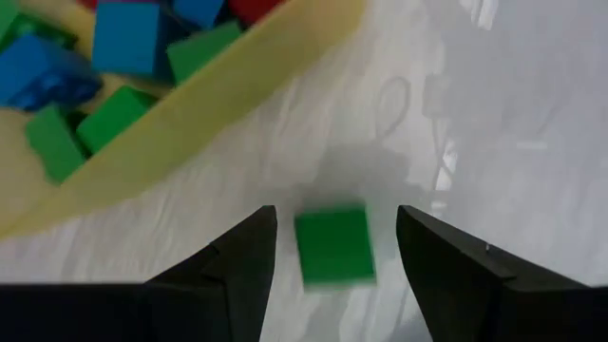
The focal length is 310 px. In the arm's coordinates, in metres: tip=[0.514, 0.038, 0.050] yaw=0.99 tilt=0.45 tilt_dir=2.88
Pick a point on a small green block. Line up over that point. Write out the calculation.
Small green block: at (332, 244)
Going straight down, the gripper lands at: (335, 219)
Gap right in the picture ≈ -0.001 m
Gap up in the picture ≈ -0.011 m
Picture right, in the arm's axes = (cos(yaw), sin(yaw)) = (cos(0.99), sin(0.99)) = (0.549, 0.836)
Picture up, in the arm's axes = (-sin(yaw), cos(yaw)) = (-0.836, 0.549)
Move = gap right * picture right + gap up * picture up = -0.001 * (0.549, 0.836) + (-0.011) * (-0.836, 0.549) = (0.009, -0.007) m
New position = tip + move = (0.514, 0.038) + (0.009, -0.007) = (0.523, 0.031) m
Length of the move = sqrt(0.009^2 + (-0.007)^2) = 0.011 m
Already lined up (within 0.02 m)? 0.011 < 0.02, so yes
